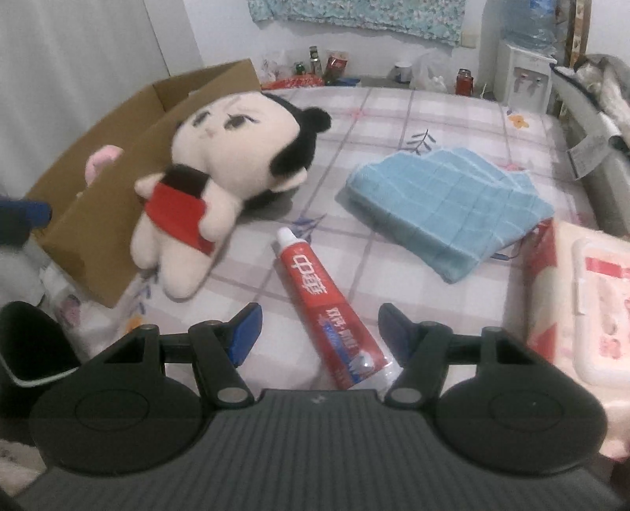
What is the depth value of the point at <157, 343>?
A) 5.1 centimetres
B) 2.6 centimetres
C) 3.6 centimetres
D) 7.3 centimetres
D
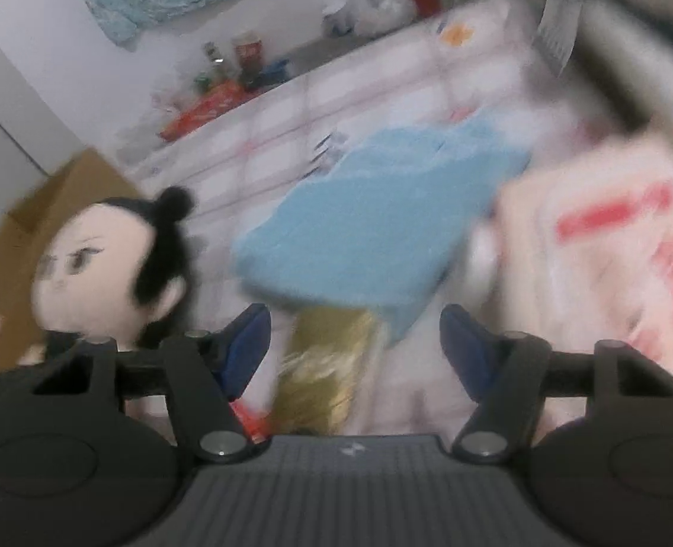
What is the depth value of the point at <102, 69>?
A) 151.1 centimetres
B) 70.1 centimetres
A
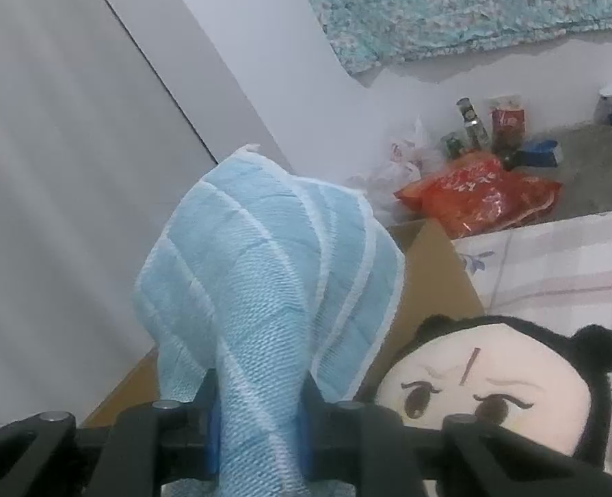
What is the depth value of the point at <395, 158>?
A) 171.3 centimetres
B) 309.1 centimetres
A
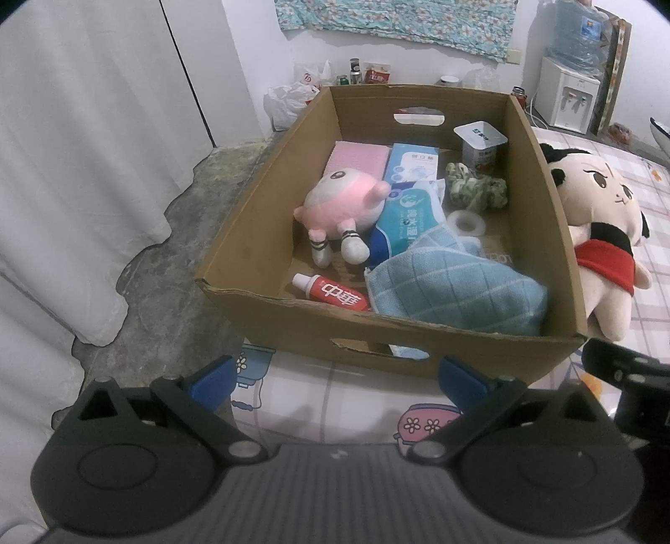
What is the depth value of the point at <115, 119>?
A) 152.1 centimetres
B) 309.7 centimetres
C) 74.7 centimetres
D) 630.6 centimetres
C
